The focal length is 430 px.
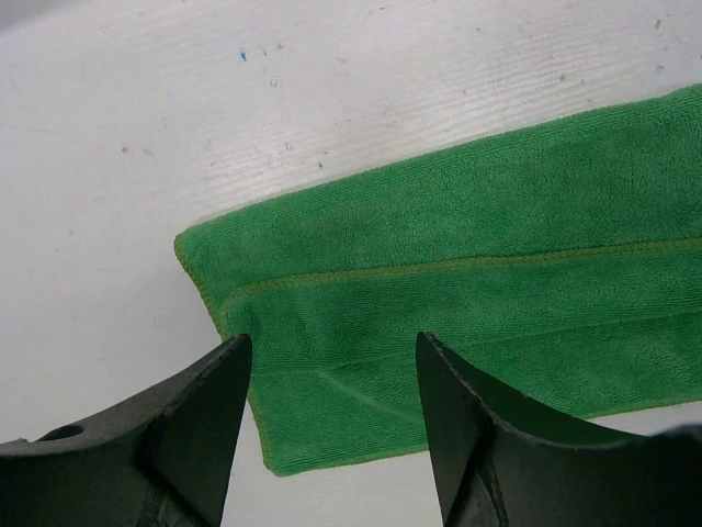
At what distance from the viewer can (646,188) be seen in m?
0.20

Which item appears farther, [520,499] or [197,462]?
[197,462]

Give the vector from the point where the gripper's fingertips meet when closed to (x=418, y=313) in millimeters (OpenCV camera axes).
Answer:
(38, -1, 67)

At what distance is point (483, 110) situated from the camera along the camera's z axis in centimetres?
19.9

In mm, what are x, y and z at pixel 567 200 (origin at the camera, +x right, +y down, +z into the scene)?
(98, -31, 199)

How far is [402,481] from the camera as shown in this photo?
24.0 centimetres

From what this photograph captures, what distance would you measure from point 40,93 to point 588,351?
306mm

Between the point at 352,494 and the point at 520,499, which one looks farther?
the point at 352,494

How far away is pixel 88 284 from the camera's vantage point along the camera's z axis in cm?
23.3

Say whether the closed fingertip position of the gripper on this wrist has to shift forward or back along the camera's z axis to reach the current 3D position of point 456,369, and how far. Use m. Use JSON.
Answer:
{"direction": "back", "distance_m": 0.043}

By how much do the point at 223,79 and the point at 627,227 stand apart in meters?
0.20

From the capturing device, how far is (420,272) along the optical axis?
0.21 m

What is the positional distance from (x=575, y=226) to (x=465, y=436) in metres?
0.15

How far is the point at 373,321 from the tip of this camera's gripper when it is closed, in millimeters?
71

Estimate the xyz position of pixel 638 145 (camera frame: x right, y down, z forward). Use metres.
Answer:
(0.128, -0.055, 0.193)

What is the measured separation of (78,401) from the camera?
248 mm

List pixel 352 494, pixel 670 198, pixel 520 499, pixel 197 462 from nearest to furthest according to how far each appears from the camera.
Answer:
pixel 520 499
pixel 197 462
pixel 670 198
pixel 352 494

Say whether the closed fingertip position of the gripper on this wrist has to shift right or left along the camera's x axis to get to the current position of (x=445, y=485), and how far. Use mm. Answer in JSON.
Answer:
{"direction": "right", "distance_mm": 30}

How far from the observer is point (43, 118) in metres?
0.22

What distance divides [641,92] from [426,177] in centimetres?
10.4

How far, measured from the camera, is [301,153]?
0.689 feet

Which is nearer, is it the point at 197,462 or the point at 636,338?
the point at 197,462

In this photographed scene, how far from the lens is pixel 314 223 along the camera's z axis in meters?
0.21

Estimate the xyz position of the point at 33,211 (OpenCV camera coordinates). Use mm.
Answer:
(-175, -30, 227)

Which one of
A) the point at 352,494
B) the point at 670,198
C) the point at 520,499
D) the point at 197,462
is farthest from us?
the point at 352,494

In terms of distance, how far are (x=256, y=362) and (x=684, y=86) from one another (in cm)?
24.4

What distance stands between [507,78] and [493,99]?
0.01m
